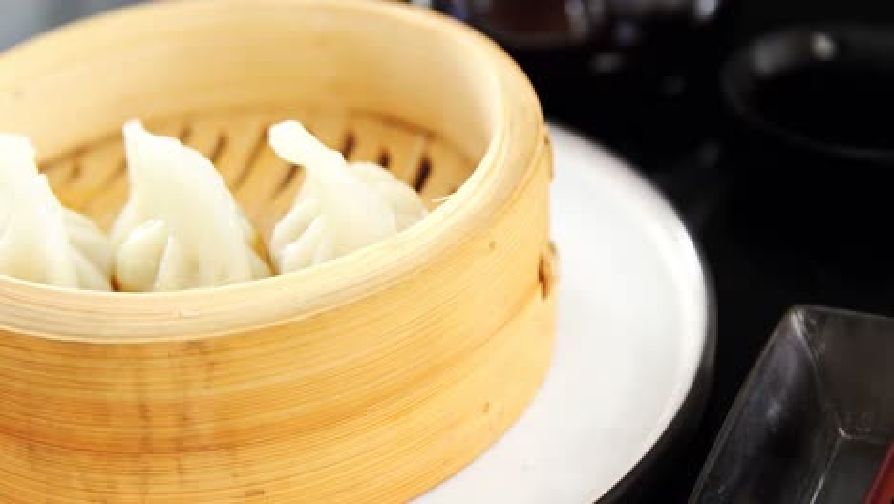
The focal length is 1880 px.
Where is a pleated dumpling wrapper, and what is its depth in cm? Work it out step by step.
Position in the image: (180, 222)
Edge pixels: (125, 125), (216, 285)
Size in the image = sqrt((216 - 125)^2 + (285 - 125)^2) = 184 px
True size: about 5.0 cm
Depth = focal length * true size / size in the image = 1880 * 5.0 / 184 = 51.1 cm
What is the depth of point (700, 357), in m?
0.521
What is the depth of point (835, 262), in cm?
62.5
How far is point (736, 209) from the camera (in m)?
0.655
